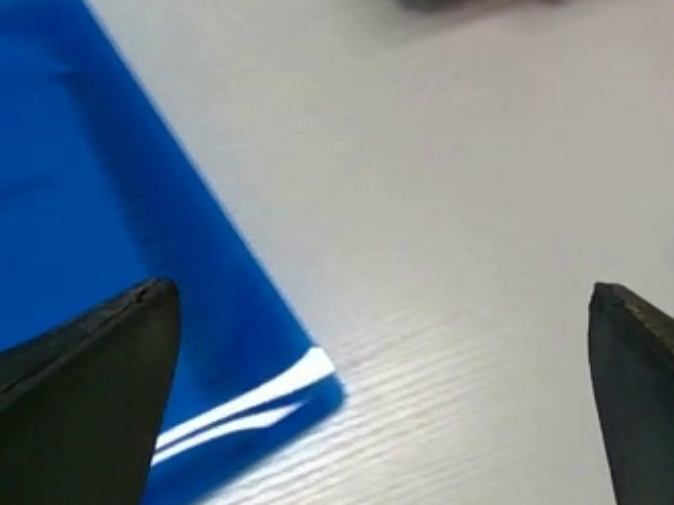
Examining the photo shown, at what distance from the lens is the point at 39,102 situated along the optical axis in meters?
0.428

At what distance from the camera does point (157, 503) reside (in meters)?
0.348

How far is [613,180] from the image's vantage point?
17.23 inches

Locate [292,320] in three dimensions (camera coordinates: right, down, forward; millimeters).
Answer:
(-20, 32, 383)

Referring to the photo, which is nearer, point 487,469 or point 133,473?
point 133,473

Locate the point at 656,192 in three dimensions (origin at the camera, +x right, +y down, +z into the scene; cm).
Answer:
(18.0, -3.4, 43.5)

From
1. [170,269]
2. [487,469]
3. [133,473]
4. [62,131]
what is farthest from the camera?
[62,131]

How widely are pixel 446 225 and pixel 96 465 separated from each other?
1.056 ft

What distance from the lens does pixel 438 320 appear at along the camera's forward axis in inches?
15.58

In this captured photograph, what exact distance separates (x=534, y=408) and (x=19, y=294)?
0.806ft

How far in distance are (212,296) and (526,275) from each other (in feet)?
0.518

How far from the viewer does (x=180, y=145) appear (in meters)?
0.429

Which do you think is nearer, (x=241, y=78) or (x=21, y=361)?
(x=21, y=361)

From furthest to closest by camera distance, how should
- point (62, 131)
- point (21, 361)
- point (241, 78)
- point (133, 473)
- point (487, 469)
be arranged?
point (241, 78), point (62, 131), point (487, 469), point (133, 473), point (21, 361)

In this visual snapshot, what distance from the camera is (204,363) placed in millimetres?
372

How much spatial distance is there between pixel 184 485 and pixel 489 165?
0.747 ft

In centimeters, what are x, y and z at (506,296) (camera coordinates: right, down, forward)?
(8.6, 2.2, 40.3)

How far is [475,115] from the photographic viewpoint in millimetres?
457

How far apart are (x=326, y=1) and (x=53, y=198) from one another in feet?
0.676

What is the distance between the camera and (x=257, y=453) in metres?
0.360

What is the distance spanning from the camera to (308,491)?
0.357 metres

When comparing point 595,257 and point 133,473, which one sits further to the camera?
point 595,257

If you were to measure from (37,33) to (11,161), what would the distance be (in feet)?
0.270
